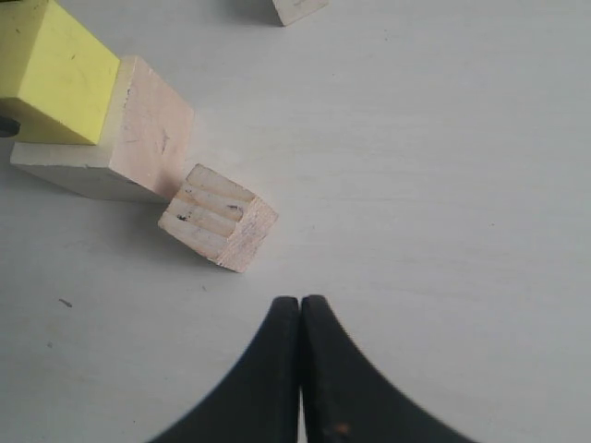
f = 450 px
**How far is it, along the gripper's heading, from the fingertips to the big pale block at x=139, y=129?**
roughly 8 in

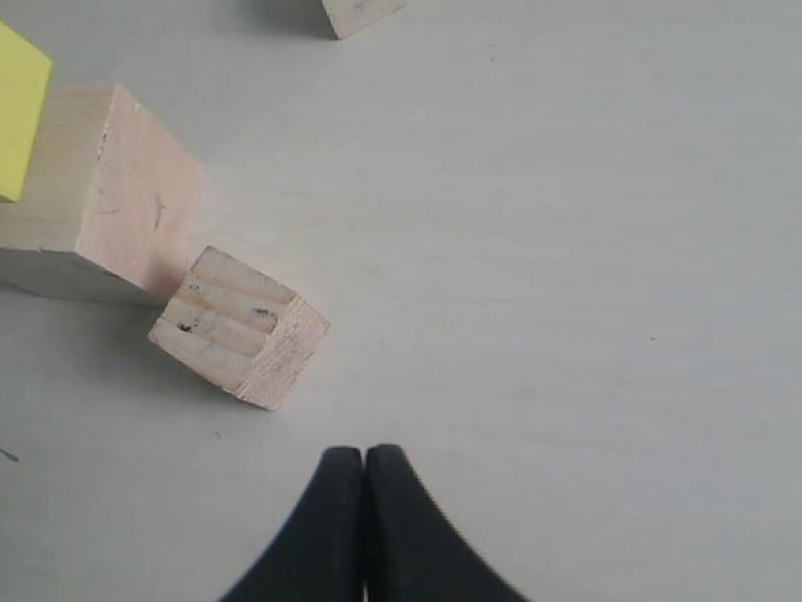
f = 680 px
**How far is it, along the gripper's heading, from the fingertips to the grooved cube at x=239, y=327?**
roughly 6 in

